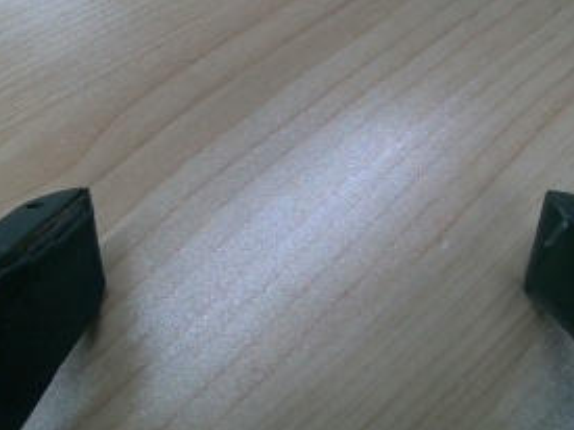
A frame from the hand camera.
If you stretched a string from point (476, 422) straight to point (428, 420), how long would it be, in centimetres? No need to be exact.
1

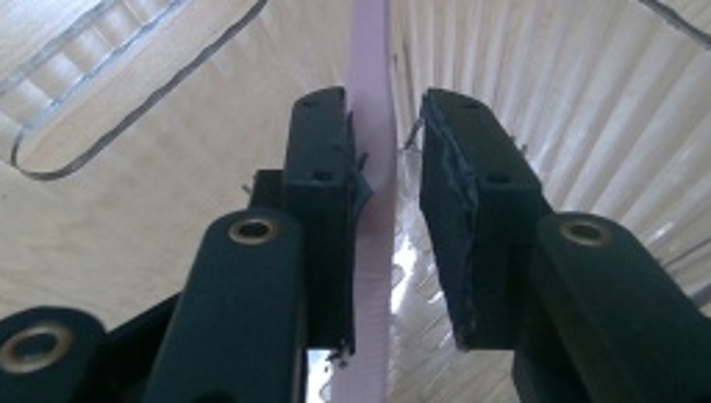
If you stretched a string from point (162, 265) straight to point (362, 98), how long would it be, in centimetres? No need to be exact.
12

